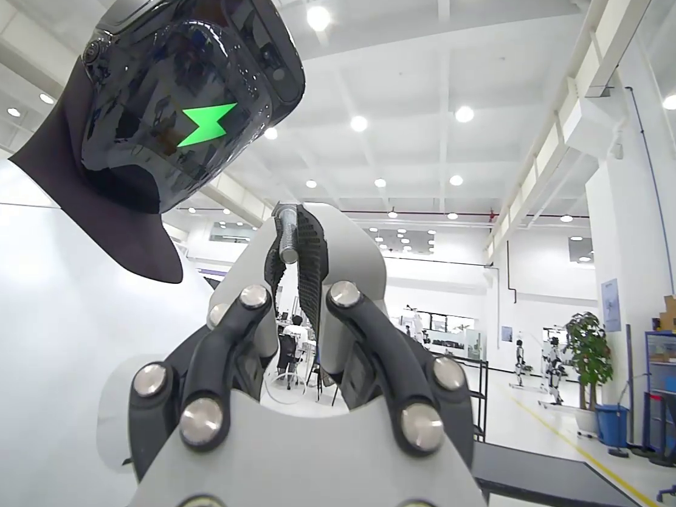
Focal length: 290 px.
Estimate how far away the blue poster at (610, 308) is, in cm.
440.1
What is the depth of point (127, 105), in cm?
23.3
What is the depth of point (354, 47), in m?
4.61
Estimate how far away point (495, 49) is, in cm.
438.5
